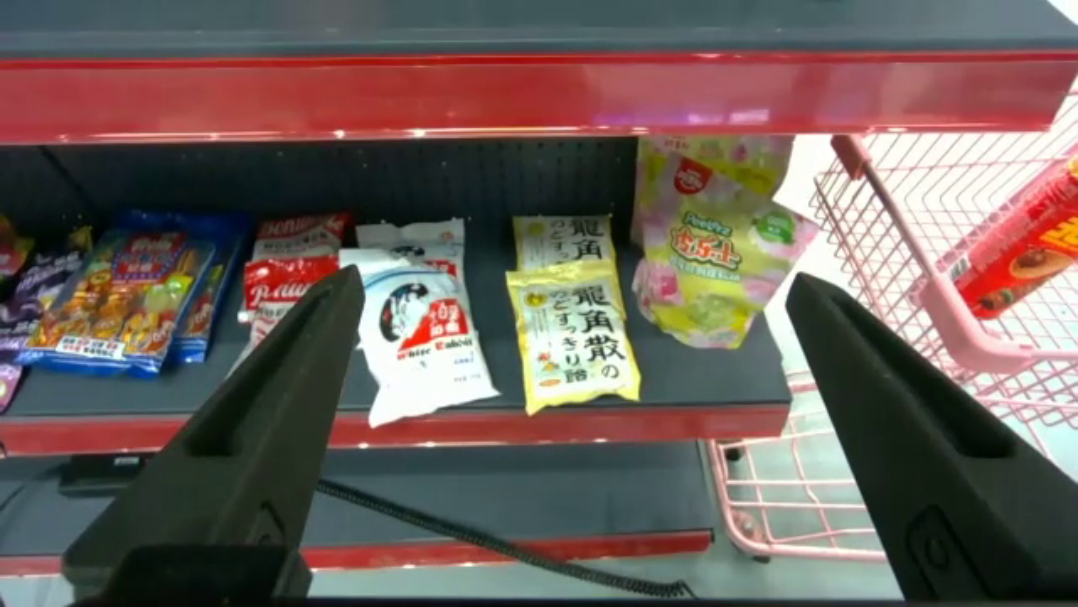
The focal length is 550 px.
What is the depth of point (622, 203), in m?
0.74
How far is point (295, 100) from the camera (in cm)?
27.0
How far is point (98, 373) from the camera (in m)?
0.60
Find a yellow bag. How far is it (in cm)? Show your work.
Location: (573, 312)
Edge pixels: (519, 344), (626, 328)
Size in pixels = √((626 - 519)² + (344 - 328)²) = 108 px
True size ≈ 12.3 cm
Depth = focal length × true size / size in pixels = 550 × 12.3 / 108 = 62.6 cm
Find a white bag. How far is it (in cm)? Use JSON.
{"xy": [418, 321], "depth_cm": 59.5}
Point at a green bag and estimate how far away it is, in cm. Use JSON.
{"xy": [716, 236], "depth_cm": 55.1}
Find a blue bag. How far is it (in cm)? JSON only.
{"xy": [125, 289], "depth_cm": 64.3}
